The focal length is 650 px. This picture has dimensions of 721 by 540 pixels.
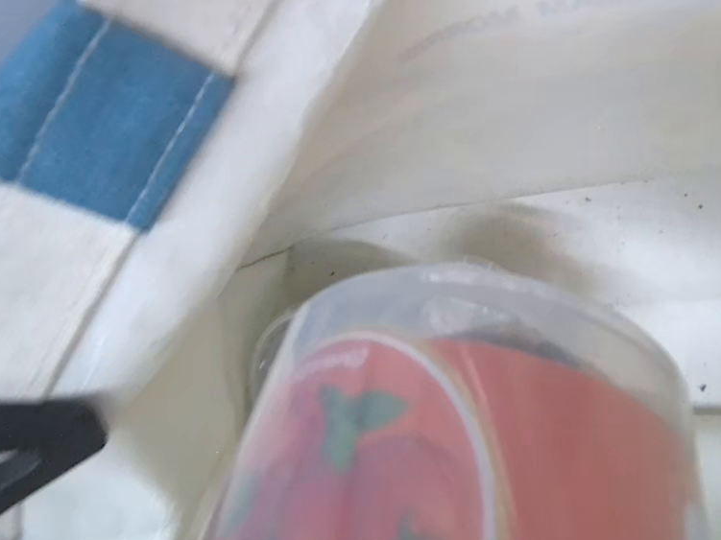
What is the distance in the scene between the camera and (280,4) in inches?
4.83

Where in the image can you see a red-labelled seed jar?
(461, 535)

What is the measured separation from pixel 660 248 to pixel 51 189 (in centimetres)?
24.4

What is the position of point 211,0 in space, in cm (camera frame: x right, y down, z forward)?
(-2.7, -4.6, 12.0)

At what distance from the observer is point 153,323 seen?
16.1 cm

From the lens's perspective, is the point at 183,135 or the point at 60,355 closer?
the point at 183,135

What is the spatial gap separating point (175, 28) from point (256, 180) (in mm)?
35

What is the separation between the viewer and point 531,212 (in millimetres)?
293

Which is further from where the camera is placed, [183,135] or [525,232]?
[525,232]

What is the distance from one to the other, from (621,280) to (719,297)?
0.042m

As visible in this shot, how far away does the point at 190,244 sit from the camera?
0.491ft

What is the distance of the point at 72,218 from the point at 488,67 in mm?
106

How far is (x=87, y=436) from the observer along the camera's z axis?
17.0cm

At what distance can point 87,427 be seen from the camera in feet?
0.552

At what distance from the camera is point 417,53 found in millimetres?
165

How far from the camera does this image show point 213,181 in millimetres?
142

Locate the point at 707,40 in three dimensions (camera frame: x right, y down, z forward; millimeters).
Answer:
(84, -52, 151)

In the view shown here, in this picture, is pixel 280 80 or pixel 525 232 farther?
pixel 525 232
